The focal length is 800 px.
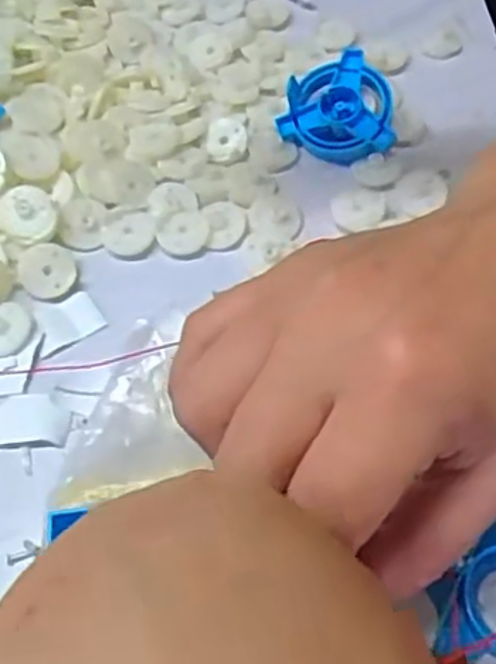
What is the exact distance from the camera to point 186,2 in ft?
1.400

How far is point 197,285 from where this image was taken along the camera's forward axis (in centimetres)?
33.4

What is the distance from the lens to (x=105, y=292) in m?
0.336

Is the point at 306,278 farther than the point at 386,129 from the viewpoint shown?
No

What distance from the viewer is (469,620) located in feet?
0.769

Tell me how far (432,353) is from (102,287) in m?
0.191

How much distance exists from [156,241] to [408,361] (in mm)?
188

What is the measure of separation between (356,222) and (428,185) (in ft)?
0.140

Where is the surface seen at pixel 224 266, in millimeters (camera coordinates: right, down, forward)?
(-10, -29, 340)

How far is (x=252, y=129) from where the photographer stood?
38.0cm

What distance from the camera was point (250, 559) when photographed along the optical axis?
14.0cm

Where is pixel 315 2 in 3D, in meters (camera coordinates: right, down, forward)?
(0.038, -0.186, 0.434)

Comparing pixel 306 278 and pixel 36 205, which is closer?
pixel 306 278

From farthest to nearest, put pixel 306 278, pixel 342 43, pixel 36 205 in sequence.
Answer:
pixel 342 43 → pixel 36 205 → pixel 306 278

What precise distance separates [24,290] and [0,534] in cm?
10.0

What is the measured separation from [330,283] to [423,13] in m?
0.288

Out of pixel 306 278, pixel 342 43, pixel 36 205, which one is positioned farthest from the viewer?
pixel 342 43

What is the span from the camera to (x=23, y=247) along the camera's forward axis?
1.103 ft

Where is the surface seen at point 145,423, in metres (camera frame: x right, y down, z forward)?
(-0.036, 0.031, 0.285)

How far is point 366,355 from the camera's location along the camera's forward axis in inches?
7.10

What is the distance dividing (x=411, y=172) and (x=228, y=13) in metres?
0.146

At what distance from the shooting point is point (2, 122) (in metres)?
0.358
